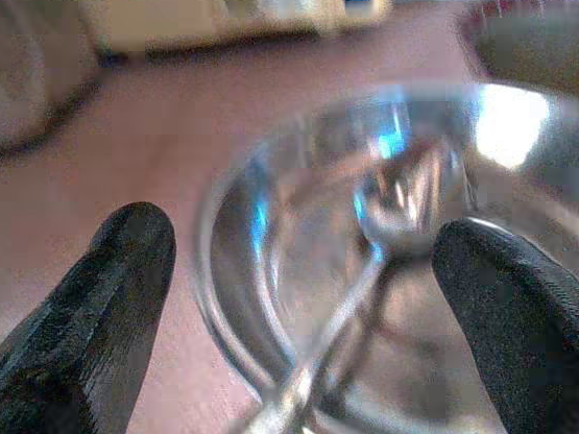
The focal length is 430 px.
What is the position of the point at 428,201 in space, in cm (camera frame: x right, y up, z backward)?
(5.3, 0.6, -16.3)

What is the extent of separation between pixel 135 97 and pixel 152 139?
0.060 metres

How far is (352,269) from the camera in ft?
0.518

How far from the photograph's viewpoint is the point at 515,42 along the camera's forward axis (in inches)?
13.70

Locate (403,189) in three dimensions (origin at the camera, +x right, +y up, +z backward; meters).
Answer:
(0.044, 0.011, -0.166)

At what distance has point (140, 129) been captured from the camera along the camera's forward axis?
10.43 inches

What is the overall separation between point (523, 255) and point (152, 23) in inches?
11.43

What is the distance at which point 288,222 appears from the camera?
170 mm

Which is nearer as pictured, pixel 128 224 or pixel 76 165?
pixel 128 224

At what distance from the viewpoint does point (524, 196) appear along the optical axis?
0.172 meters

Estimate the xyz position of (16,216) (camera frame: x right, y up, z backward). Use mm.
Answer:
(-144, 0, -219)

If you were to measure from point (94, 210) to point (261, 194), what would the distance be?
9.8cm

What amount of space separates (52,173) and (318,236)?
17.0 centimetres

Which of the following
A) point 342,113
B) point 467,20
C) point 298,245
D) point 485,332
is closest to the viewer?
point 485,332

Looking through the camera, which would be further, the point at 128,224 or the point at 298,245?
the point at 298,245

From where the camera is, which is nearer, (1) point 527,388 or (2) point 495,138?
(1) point 527,388

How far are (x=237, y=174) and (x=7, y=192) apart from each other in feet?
0.502

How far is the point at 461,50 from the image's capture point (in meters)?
0.292

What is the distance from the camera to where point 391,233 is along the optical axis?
0.526ft

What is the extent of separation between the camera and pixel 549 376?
2.59 inches

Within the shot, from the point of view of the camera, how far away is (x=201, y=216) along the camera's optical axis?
158mm

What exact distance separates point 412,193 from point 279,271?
0.195 feet

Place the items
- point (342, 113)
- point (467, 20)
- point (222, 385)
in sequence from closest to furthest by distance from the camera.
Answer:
point (222, 385) → point (342, 113) → point (467, 20)
